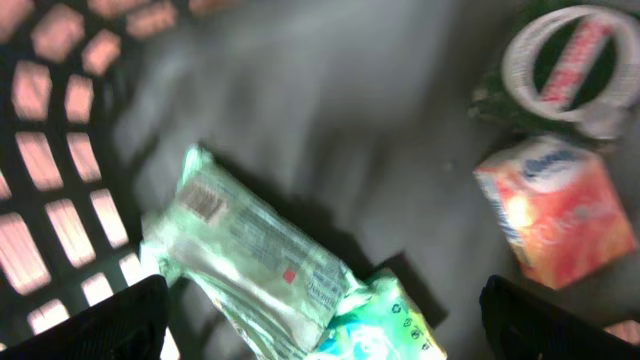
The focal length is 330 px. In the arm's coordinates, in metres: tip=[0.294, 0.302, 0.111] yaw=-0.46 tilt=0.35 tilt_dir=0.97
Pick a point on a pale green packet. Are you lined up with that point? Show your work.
Pale green packet: pixel (251, 250)
Going straight down, the gripper lands at: (312, 220)
Offset right in the picture ≈ -0.030 m
Offset up in the picture ≈ -0.007 m
Picture right, in the arm's axes = (cos(yaw), sin(yaw)) = (cos(-0.46), sin(-0.46)) = (0.896, -0.444)
Picture up, in the arm's axes = (-sin(yaw), cos(yaw)) = (0.444, 0.896)
Move = offset right × picture right + offset up × picture up = -0.030 × (0.896, -0.444) + (-0.007) × (0.444, 0.896) = (-0.030, 0.007) m
Goal = tip + move = (0.294, 0.302) + (-0.030, 0.007) = (0.264, 0.309) m
Distance to move = √((-0.030)² + 0.007²) = 0.031 m
Lined up (within 0.02 m)? 0.031 ≥ 0.02, so no
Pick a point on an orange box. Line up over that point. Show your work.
Orange box: pixel (555, 216)
Going straight down, the gripper lands at: (312, 220)
Offset right in the picture ≈ 0.121 m
Offset up in the picture ≈ 0.010 m
Picture right, in the arm's axes = (cos(yaw), sin(yaw)) = (cos(-0.46), sin(-0.46)) = (0.896, -0.444)
Picture up, in the arm's axes = (-sin(yaw), cos(yaw)) = (0.444, 0.896)
Move = offset right × picture right + offset up × picture up = 0.121 × (0.896, -0.444) + 0.010 × (0.444, 0.896) = (0.113, -0.045) m
Goal = tip + move = (0.294, 0.302) + (0.113, -0.045) = (0.407, 0.257) m
Distance to move = √(0.113² + (-0.045)²) = 0.122 m
Lined up to begin with (within 0.02 m)? 0.122 ≥ 0.02, so no
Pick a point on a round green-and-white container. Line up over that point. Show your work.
Round green-and-white container: pixel (571, 65)
Going straight down, the gripper lands at: (312, 220)
Offset right in the picture ≈ 0.120 m
Offset up in the picture ≈ 0.083 m
Picture right, in the arm's axes = (cos(yaw), sin(yaw)) = (cos(-0.46), sin(-0.46)) = (0.896, -0.444)
Picture up, in the arm's axes = (-sin(yaw), cos(yaw)) = (0.444, 0.896)
Move = offset right × picture right + offset up × picture up = 0.120 × (0.896, -0.444) + 0.083 × (0.444, 0.896) = (0.144, 0.021) m
Goal = tip + move = (0.294, 0.302) + (0.144, 0.021) = (0.438, 0.323) m
Distance to move = √(0.144² + 0.021²) = 0.146 m
Lined up to begin with (within 0.02 m)? 0.146 ≥ 0.02, so no
